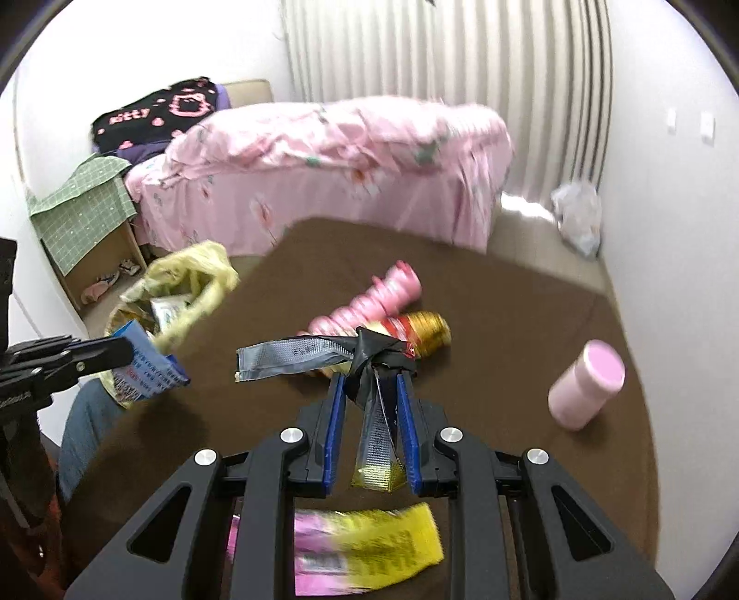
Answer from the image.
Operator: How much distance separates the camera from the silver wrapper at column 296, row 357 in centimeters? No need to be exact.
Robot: I'd estimate 13 cm.
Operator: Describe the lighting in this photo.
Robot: The room is brightly lit, with pale walls and soft shadows.
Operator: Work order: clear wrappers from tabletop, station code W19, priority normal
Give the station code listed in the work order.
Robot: W19
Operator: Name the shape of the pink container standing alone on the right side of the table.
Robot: Roughly cylindrical
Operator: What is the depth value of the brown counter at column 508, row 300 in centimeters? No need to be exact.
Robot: I'd say 33 cm.
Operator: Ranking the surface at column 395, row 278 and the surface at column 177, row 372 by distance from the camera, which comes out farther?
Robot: The surface at column 395, row 278, I'd say.
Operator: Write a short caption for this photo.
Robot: Robot grippers tidying wrappers in a bedroom
